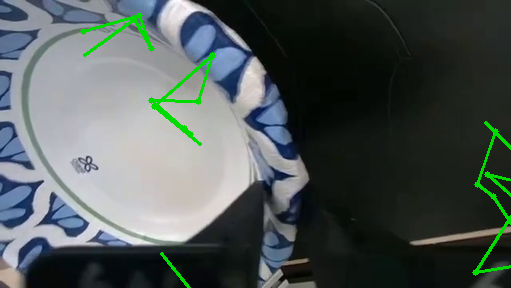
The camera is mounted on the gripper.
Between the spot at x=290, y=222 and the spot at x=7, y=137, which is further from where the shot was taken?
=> The spot at x=7, y=137, by depth.
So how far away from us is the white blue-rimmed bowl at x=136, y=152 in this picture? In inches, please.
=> It's about 5.8 in away.
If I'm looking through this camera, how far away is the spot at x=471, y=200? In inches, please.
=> Approximately 5.0 in.
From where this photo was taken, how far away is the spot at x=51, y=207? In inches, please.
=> Approximately 5.8 in.
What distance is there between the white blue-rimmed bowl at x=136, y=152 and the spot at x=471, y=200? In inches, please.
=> It comes to 7.0 in.
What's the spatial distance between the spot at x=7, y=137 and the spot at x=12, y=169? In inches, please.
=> It's about 0.7 in.
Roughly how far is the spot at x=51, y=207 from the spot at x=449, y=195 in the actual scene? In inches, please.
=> ~8.4 in
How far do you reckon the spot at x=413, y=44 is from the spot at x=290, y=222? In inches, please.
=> About 3.2 in, straight-line.
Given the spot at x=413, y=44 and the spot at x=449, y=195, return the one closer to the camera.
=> The spot at x=413, y=44 sits closer.
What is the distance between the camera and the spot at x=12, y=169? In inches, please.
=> 5.4 in.
